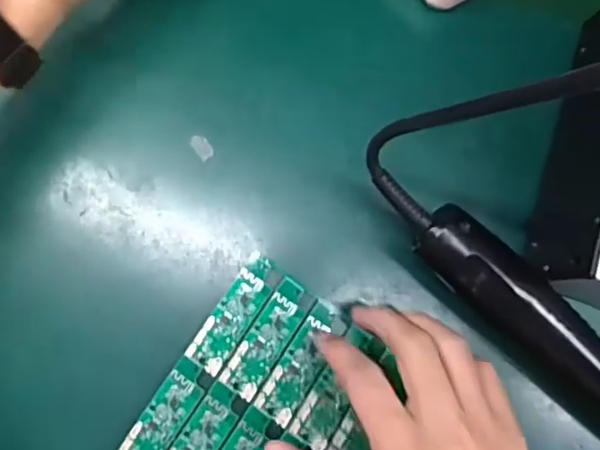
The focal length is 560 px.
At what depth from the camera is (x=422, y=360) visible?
11.47 inches

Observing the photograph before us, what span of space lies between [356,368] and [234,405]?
0.089m

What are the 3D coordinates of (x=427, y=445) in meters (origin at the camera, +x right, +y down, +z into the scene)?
(0.056, 0.097, 0.272)

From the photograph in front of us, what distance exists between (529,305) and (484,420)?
0.070 m

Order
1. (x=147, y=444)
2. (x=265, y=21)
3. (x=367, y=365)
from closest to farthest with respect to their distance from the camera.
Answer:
1. (x=367, y=365)
2. (x=147, y=444)
3. (x=265, y=21)

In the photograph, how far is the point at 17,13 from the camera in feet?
0.852

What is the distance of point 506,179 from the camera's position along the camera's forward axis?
369 millimetres

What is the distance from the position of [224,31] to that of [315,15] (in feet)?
0.262

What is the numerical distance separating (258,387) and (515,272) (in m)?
0.159

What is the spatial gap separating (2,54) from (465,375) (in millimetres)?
284

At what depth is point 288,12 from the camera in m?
0.460

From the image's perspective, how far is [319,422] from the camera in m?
0.341

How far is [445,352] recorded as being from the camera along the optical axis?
295 millimetres

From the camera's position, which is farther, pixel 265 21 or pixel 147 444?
pixel 265 21

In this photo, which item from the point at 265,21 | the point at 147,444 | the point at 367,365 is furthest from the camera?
the point at 265,21

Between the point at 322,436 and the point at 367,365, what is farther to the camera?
the point at 322,436

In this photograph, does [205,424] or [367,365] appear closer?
[367,365]

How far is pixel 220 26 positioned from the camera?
46.2 centimetres

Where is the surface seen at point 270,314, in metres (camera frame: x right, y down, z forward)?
(-0.019, 0.052, 0.343)

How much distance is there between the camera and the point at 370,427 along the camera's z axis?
0.915 ft

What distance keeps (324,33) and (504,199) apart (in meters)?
0.208

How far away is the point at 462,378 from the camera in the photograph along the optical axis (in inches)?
11.42

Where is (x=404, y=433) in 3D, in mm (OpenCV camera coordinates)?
(46, 92, 272)
